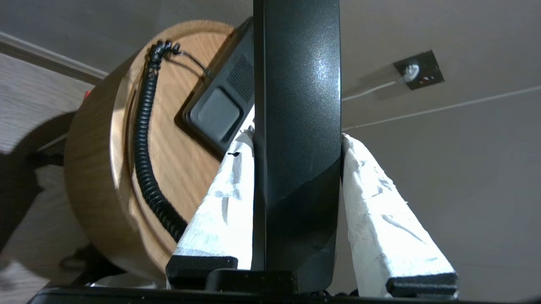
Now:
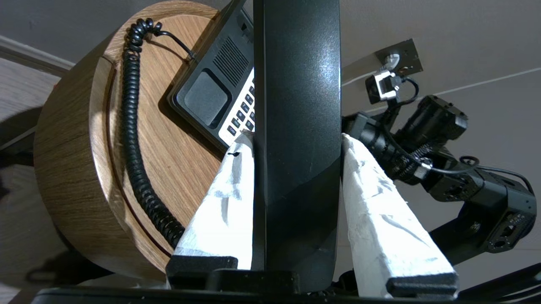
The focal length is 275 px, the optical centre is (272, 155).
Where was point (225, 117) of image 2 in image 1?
[236, 131]
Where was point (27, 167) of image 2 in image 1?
[59, 168]
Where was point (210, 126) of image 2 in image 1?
[222, 140]
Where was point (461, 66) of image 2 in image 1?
[485, 77]
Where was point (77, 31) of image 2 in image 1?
[107, 43]
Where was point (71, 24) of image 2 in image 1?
[102, 37]
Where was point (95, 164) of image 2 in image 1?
[114, 173]
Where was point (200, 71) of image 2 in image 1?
[214, 87]
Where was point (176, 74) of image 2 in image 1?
[191, 90]
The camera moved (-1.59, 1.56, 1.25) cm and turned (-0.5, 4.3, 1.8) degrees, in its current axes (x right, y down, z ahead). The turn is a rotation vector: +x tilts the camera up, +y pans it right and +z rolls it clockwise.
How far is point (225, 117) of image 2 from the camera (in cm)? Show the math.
Same point in image 1: (236, 131)
Lens distortion: small
With the camera's turn undone = (236, 131) rotated by (0.5, -4.3, -1.8) degrees = (214, 130)
Disparity in y = 130 - 117 = 13 px
Pixels from centre = 130 - 155 = -25 px
Depth = (focal length · move down - pixels from centre · move ahead) / disparity = (275 · 1.56 - (-25) · 1.25) / 13 = (429 - (-31.25)) / 13 = 460.25 / 13 = 35.4 cm
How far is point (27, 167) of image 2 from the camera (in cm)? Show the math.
Same point in image 1: (59, 168)
Lens distortion: small
With the camera's turn undone = (59, 168) rotated by (0.5, -4.3, -1.8) degrees = (25, 174)
Disparity in y = 174 - 167 = 7 px, too small to triangulate
Depth by eye ≈ 64.5 cm
